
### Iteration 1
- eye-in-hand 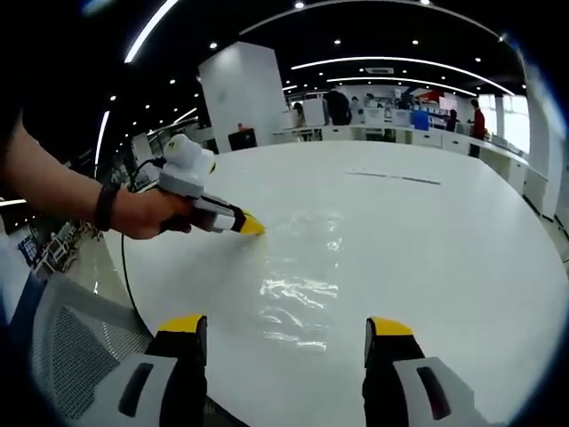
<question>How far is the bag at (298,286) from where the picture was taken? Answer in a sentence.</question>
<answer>I'd say 22.1 cm.</answer>
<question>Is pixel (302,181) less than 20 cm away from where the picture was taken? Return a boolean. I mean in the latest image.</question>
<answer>false</answer>

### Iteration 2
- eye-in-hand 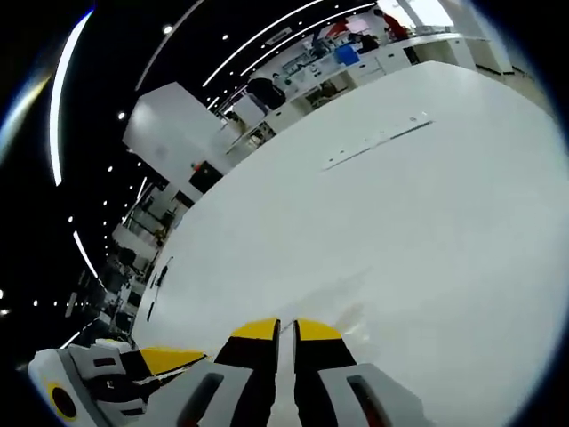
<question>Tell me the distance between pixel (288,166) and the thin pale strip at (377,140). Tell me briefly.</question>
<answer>roughly 29.5 cm</answer>
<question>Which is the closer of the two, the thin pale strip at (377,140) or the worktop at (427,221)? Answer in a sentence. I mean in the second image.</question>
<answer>Pretty sure it's the worktop.</answer>
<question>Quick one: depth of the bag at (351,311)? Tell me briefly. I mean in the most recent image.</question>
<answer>20.0 cm.</answer>
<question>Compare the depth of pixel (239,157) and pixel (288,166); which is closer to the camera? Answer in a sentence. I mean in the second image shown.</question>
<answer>Pixel (288,166) is nearer.</answer>
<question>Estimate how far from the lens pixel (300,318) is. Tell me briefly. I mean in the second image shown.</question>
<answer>24.0 cm, roughly.</answer>
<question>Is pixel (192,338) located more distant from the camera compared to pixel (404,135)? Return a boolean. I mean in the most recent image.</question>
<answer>true</answer>
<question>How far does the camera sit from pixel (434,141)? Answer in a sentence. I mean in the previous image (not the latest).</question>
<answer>Its depth is about 147.5 cm.</answer>
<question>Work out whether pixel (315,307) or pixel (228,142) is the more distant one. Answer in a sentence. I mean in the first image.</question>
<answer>Pixel (228,142) is the more distant one.</answer>
